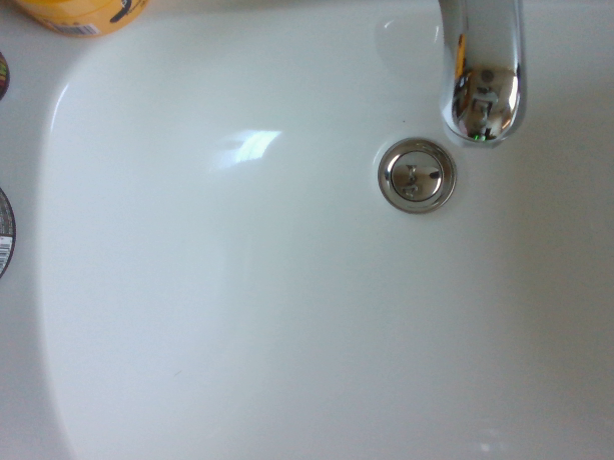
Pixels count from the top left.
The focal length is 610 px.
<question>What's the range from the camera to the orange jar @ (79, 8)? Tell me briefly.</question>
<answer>I'd say 31.2 cm.</answer>
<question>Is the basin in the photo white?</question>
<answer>Yes, the basin is white.</answer>
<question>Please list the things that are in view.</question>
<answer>A white basin, a chrome faucet, a metal drain stopper, part of an orange container and parts of two dark round objects are in view.</answer>
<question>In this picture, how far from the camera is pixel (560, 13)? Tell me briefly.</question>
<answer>It's about 32.6 cm away.</answer>
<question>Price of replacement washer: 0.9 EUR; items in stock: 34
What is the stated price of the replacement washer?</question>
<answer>0.9 EUR</answer>
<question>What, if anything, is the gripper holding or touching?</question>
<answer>Nothing that can be seen.</answer>
